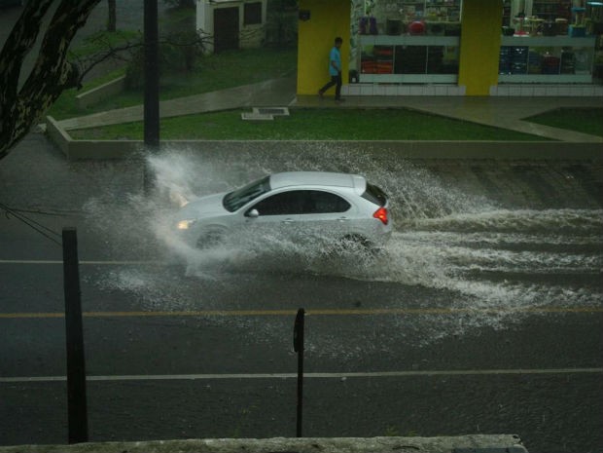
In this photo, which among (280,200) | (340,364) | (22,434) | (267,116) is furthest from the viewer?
(267,116)

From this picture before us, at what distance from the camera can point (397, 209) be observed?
1850 centimetres

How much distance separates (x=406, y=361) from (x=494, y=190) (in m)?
8.96

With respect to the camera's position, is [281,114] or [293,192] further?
[281,114]

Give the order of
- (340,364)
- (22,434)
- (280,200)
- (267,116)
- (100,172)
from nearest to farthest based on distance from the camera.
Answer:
1. (22,434)
2. (340,364)
3. (280,200)
4. (100,172)
5. (267,116)

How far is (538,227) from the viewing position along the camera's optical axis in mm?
17516

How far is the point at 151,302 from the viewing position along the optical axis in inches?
537

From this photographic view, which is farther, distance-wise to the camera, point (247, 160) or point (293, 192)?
point (247, 160)

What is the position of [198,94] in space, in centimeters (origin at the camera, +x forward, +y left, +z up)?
(2794, 299, 385)

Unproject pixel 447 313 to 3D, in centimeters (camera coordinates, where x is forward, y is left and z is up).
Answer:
(1330, -203, -120)

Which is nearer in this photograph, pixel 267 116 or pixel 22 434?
pixel 22 434

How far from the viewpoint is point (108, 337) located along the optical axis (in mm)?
12383

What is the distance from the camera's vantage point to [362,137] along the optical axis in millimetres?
22672

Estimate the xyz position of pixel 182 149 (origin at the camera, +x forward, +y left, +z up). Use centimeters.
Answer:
(2155, 267, 172)

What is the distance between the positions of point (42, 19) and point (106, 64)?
26.4 m

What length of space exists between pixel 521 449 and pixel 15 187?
1528 cm

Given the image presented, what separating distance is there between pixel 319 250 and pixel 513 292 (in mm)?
3037

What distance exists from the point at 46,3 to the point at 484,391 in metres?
6.86

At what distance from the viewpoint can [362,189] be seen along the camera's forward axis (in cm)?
1542

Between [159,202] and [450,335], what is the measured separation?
26.1ft

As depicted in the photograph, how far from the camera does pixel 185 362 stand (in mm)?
11625

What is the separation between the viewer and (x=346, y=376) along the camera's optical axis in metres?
11.3

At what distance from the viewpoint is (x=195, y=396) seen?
423 inches
